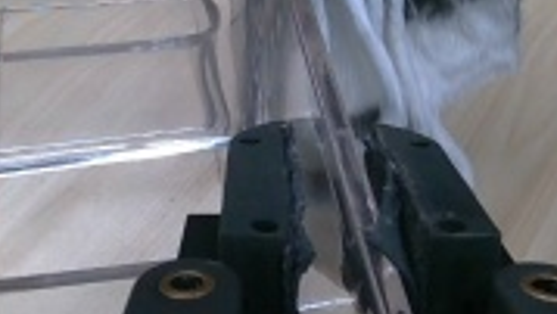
Looking through the camera, the spot at <536, 200> is about 9.4 in away.
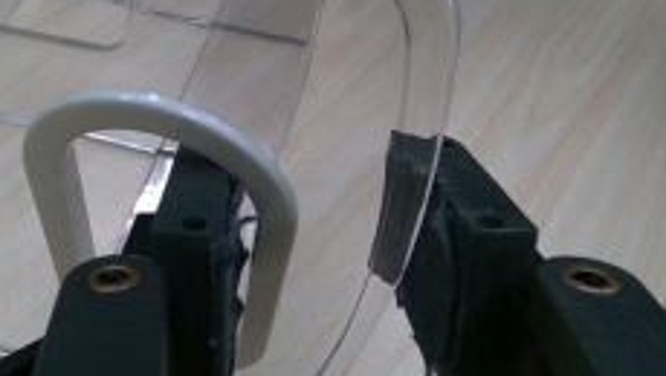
Looking through the camera, the spot at <105, 148> is about 8.2 in away.
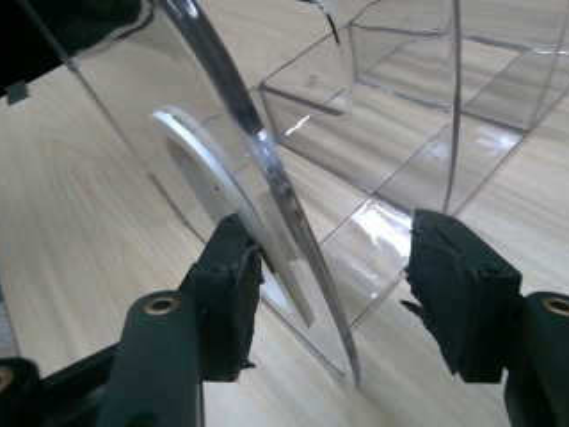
Looking through the camera, the spot at <434, 269> is about 3.2 in away.
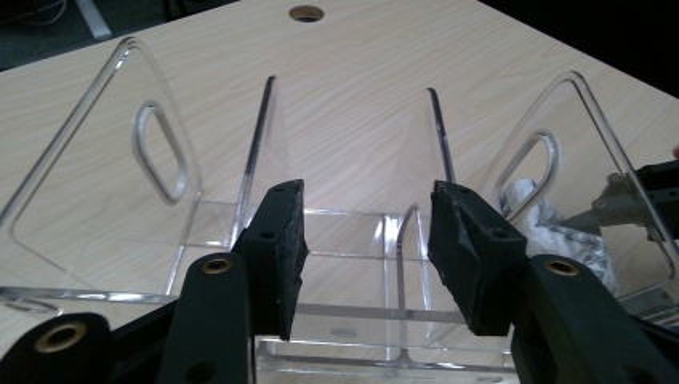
Looking through the camera, the spot at <405, 130> is about 14.1 in away.
